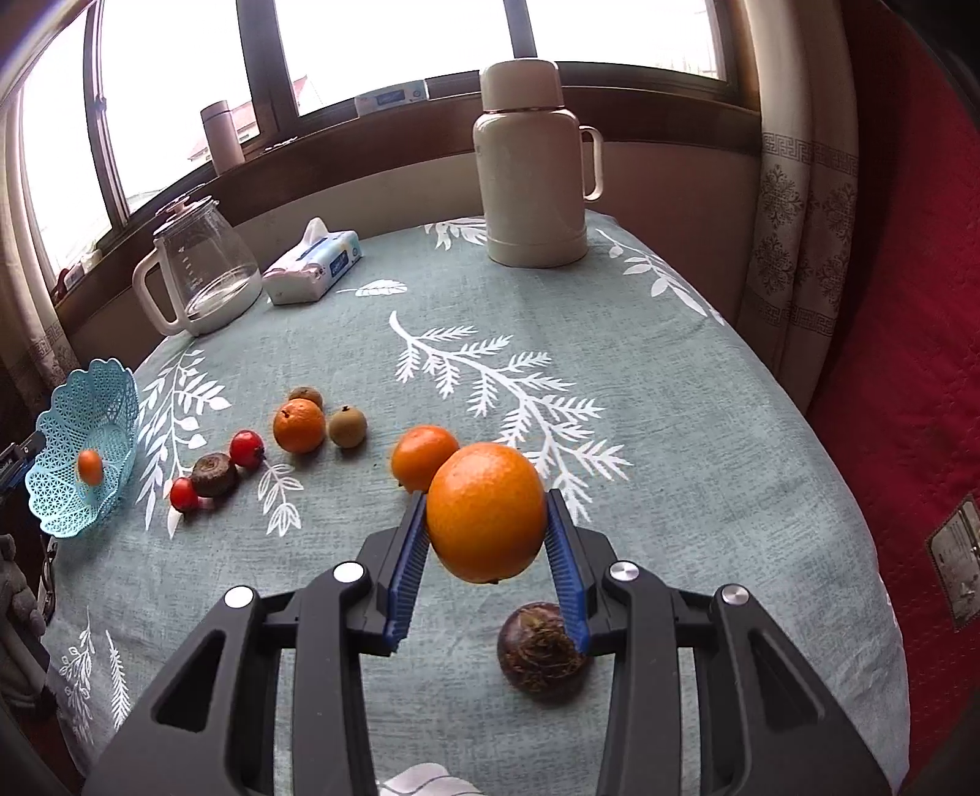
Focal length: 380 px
<question>What width must the gripper clear to close on the small orange at (484, 509) (inches)? Just the number.</question>
<answer>1.3</answer>
<question>How far is it from the small orange at (484, 509) over to the smooth orange at (297, 424) (inches)? Just the number.</question>
<answer>7.5</answer>
<question>Depth reading at the small orange at (484, 509) (inches)? Just the number.</question>
<answer>3.9</answer>
